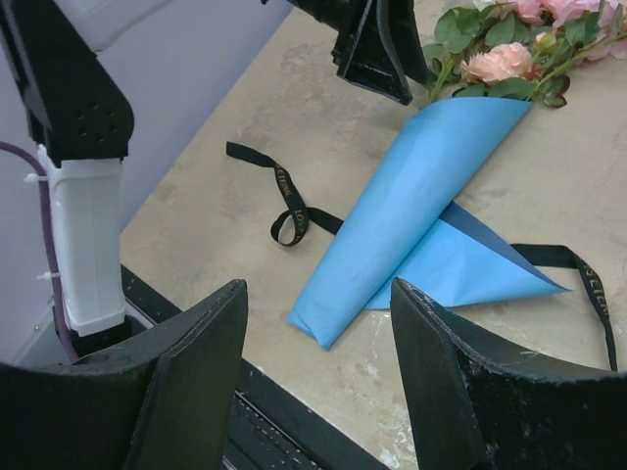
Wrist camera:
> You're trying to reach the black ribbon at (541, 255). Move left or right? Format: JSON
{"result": "right"}
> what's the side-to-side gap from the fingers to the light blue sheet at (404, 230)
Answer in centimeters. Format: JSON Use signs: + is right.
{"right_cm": 9.7}
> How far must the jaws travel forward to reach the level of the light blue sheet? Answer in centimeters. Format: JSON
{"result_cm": 21.5}
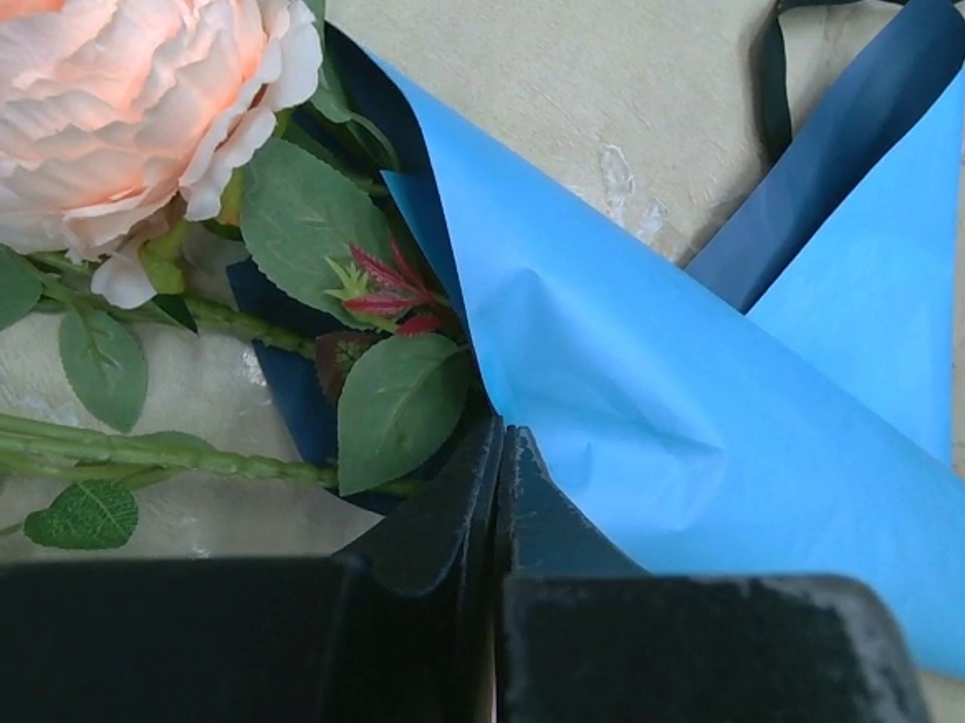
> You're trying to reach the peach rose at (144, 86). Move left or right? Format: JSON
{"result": "left"}
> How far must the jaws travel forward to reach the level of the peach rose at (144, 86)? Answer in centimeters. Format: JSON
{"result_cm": 2.3}
